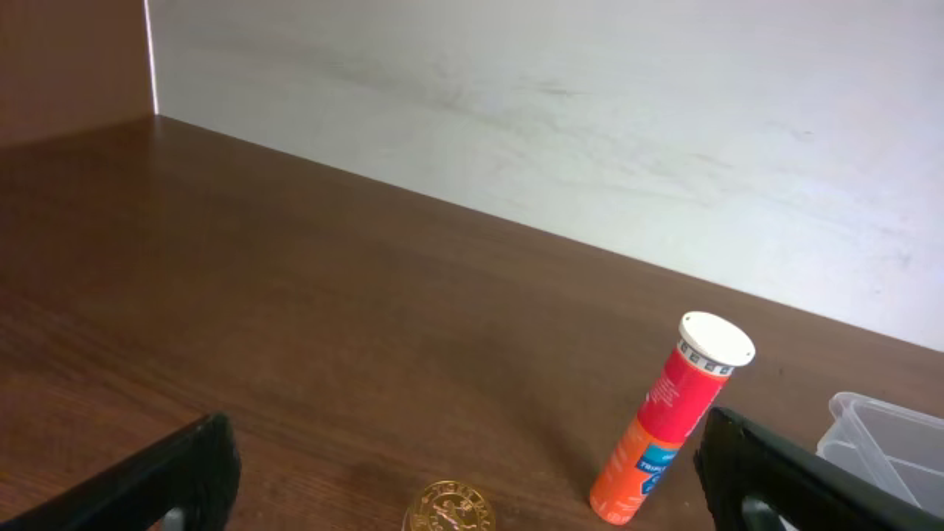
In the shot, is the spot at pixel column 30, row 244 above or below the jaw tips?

Above.

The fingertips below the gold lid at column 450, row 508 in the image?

No.

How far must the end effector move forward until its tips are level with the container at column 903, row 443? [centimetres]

13.2

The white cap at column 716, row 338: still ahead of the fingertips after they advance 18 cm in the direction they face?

No.

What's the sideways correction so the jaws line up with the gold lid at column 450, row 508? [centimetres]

1.2 to the left

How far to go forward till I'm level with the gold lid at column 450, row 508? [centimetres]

10.6

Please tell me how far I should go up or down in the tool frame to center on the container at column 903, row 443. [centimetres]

14.2 down

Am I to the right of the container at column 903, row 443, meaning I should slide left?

No.

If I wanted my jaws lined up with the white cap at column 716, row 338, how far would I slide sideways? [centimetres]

10.9 to the right

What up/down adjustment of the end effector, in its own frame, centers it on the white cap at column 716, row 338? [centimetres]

5.1 down

